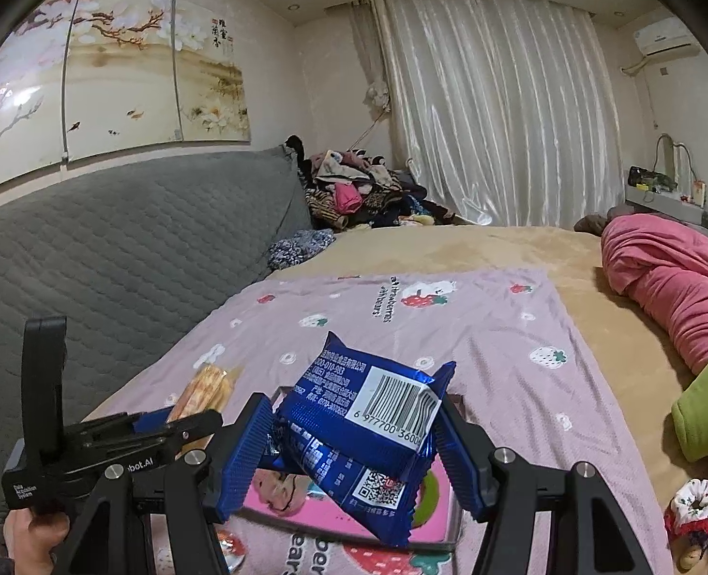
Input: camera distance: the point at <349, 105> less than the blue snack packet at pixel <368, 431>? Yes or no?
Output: no
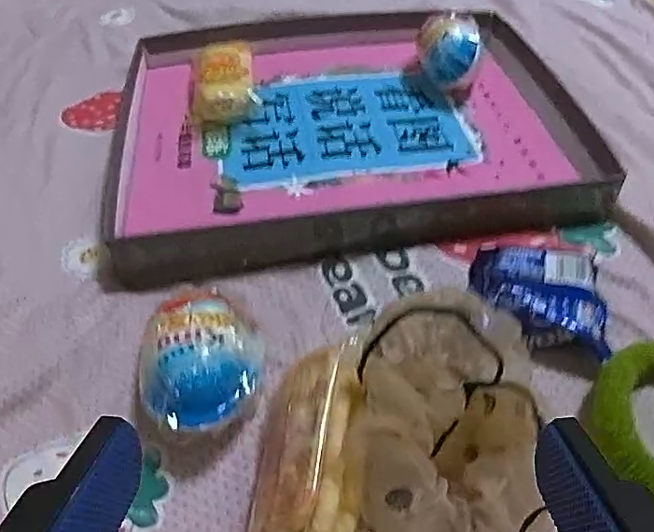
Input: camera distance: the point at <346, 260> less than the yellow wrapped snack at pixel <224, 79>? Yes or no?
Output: yes
